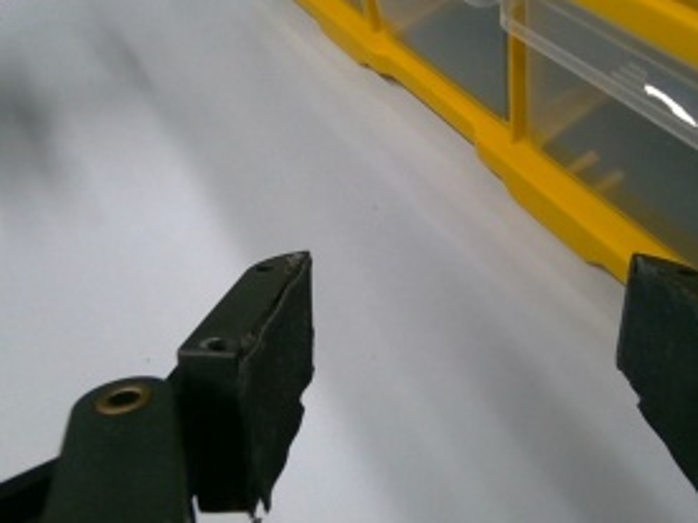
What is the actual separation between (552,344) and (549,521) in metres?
0.065

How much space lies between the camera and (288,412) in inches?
3.43

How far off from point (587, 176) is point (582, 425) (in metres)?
0.099

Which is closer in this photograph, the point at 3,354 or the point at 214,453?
the point at 214,453

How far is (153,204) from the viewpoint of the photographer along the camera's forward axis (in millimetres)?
320

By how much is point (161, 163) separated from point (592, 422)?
0.273m

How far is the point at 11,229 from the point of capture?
13.40 inches

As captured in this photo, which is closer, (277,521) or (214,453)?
(214,453)

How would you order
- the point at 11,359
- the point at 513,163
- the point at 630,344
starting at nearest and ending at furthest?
the point at 630,344, the point at 513,163, the point at 11,359

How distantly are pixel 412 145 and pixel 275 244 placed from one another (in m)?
0.089

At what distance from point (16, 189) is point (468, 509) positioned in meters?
0.326

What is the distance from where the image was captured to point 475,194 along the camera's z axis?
26.3cm

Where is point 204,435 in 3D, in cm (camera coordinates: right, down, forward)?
(-1.8, 2.2, 7.2)

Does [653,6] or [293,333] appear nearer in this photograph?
[293,333]

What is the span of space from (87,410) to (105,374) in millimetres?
216

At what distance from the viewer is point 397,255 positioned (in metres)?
0.256

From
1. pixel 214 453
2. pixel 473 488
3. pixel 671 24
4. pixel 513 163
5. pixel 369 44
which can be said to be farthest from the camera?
pixel 369 44

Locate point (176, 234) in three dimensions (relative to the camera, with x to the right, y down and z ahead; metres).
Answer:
(-0.089, -0.014, 0.303)

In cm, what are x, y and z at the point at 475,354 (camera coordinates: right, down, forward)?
(5.2, 3.7, 21.9)

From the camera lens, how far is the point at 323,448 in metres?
0.217

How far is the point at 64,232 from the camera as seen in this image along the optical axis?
0.327 m

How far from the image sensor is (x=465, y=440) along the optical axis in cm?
20.3

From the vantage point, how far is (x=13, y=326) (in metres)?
0.297
